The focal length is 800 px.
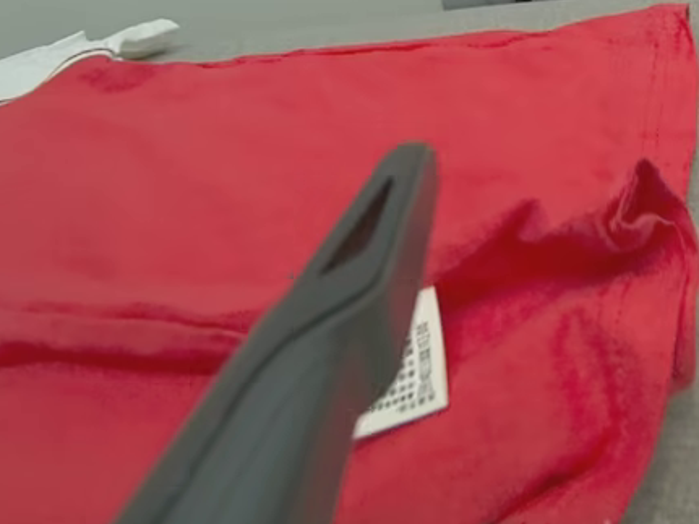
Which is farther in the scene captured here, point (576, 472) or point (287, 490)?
point (576, 472)

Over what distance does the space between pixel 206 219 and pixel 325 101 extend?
72mm

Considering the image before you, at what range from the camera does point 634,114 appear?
9.99 inches

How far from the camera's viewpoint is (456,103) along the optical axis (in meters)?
0.299

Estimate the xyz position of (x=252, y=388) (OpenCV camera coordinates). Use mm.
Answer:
(-8, 11, 79)

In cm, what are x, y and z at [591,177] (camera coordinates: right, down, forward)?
(7.1, -2.4, 23.6)

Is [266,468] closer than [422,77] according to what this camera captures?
Yes

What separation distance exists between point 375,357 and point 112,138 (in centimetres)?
28.8

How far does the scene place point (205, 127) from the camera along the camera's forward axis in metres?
0.344

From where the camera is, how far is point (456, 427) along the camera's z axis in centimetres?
17.2

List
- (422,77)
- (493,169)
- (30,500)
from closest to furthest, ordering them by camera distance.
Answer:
(30,500) → (493,169) → (422,77)

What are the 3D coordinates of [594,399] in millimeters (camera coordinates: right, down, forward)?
(49, 29, 163)

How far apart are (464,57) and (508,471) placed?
201mm

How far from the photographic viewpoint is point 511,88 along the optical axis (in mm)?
294

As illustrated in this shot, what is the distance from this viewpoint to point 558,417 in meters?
0.164

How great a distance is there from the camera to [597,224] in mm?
179

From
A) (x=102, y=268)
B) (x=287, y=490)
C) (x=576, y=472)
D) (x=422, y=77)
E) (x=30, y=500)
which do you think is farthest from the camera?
(x=422, y=77)

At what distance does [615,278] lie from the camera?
0.180m

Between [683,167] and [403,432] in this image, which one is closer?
[403,432]

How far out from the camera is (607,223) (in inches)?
7.01

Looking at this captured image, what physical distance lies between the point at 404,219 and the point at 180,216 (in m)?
0.210

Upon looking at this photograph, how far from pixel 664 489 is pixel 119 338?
0.144 metres
